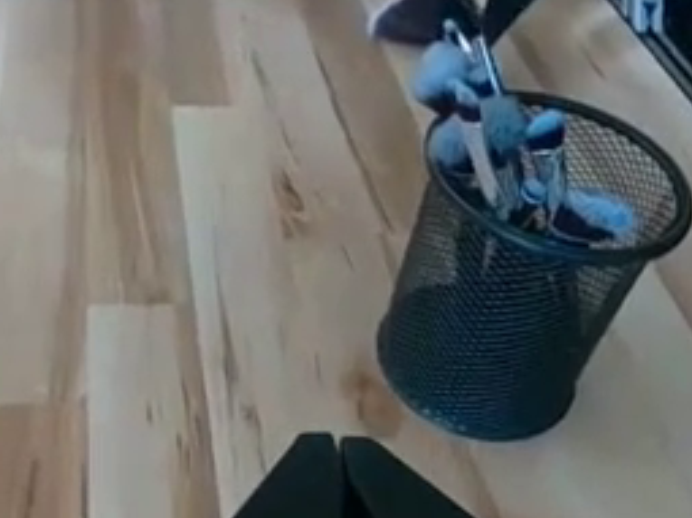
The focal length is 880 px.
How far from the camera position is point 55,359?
32.6cm

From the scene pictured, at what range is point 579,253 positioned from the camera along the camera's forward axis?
0.27 metres

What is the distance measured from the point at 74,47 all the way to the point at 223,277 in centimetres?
19.8

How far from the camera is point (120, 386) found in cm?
32.3

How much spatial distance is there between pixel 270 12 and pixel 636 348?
309 mm

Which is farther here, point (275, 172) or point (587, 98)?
point (587, 98)

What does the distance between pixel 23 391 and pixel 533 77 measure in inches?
14.53

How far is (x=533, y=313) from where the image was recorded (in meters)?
0.30

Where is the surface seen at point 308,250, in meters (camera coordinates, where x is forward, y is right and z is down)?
(0.398, -0.018, -0.003)

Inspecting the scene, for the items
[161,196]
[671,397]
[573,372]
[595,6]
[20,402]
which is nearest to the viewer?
[20,402]

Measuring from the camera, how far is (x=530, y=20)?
24.13 inches

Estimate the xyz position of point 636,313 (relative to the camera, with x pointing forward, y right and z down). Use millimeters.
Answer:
(407, 130, 25)

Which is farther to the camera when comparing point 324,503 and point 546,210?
point 546,210

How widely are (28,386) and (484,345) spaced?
16.6 centimetres

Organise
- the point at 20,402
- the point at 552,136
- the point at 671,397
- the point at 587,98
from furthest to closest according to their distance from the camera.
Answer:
the point at 587,98, the point at 671,397, the point at 20,402, the point at 552,136

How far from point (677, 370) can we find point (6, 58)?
37.1cm

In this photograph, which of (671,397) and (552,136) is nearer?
(552,136)

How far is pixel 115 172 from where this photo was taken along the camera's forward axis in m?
0.42

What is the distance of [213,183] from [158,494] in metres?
0.18

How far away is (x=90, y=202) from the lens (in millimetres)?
398

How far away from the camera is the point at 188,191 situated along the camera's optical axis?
415 mm

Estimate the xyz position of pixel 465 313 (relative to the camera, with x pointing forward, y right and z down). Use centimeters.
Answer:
(30.8, 4.1, 1.9)

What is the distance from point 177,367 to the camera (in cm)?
33.5
